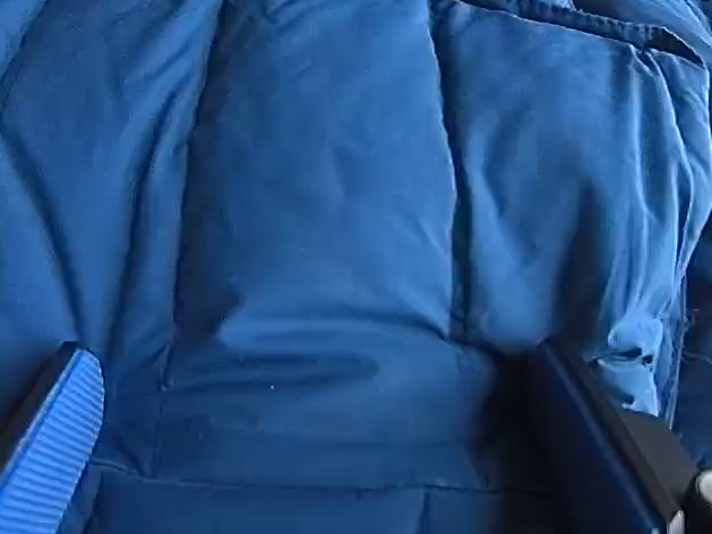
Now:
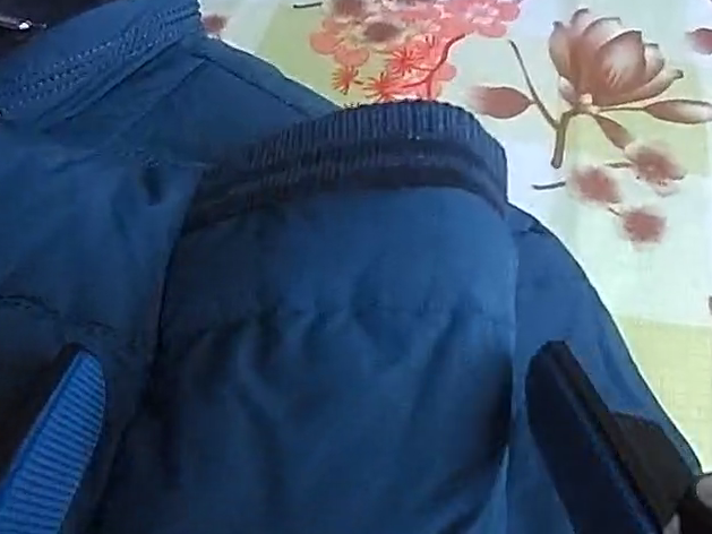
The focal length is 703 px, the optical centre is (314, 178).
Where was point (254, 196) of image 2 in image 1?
moved
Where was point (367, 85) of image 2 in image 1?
hidden
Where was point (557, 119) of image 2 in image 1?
hidden
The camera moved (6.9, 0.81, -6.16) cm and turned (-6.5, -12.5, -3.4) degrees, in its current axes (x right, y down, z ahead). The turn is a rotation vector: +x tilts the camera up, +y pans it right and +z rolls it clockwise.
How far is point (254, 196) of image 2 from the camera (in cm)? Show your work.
In image 1: it moved, so can't triangulate
Depth by eye ~ 14.5 cm
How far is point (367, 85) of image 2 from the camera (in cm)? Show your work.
In image 1: hidden, so can't triangulate
Depth by eye ~ 24.9 cm
